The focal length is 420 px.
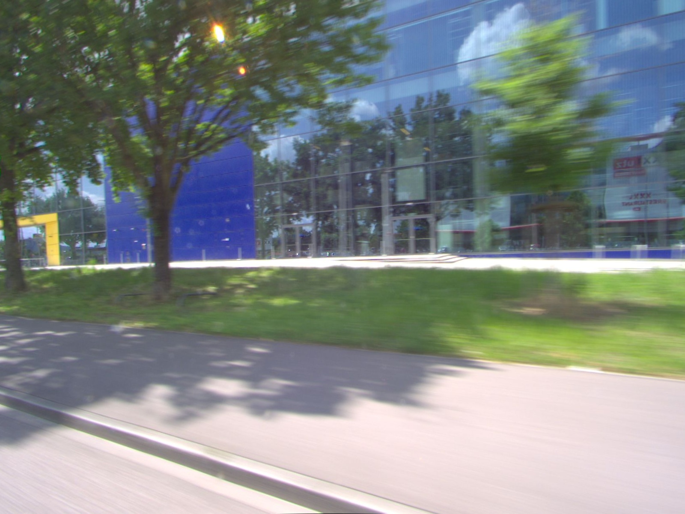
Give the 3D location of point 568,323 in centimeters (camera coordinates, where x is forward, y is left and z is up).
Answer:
(623, -330, -93)

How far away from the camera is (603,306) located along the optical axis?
780cm

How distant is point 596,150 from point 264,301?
7479 millimetres

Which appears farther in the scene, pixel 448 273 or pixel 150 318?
pixel 448 273

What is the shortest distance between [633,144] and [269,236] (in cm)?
4732

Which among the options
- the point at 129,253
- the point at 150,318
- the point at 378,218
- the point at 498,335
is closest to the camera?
the point at 498,335

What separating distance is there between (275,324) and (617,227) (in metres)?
20.0

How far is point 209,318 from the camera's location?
314 inches

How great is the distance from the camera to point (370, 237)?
45.3m

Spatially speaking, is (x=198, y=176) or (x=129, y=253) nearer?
(x=198, y=176)

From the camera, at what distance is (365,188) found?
42.2 m

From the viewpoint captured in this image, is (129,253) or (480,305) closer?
(480,305)

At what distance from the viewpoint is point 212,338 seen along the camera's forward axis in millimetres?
6957

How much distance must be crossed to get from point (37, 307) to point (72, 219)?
58.1 meters

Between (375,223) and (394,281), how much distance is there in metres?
34.3

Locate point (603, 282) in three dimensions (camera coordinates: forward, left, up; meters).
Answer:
(9.48, -5.76, -0.55)

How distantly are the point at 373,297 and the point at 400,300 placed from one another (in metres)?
0.56

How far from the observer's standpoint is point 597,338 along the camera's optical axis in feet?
18.2

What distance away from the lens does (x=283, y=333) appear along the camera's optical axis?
22.2 ft

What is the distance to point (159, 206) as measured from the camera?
1198 cm

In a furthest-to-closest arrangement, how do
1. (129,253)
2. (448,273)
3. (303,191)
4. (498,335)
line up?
(303,191), (129,253), (448,273), (498,335)

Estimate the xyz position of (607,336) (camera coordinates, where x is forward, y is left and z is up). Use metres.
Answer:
(5.65, -3.50, -1.01)

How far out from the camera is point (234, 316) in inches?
310
